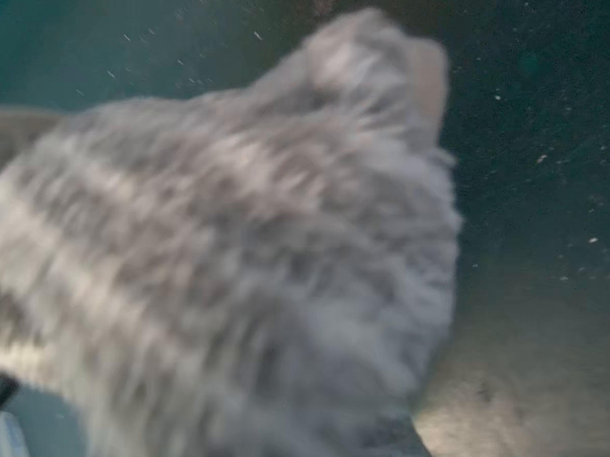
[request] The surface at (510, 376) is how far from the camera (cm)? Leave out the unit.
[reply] 19.1
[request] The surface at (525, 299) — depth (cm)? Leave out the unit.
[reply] 18.8
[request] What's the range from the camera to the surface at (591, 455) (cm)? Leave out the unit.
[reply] 18.2
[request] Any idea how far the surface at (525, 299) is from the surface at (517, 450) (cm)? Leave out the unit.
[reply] 6.9
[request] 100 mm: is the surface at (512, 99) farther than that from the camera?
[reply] Yep
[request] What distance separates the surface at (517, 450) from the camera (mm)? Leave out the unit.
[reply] 191
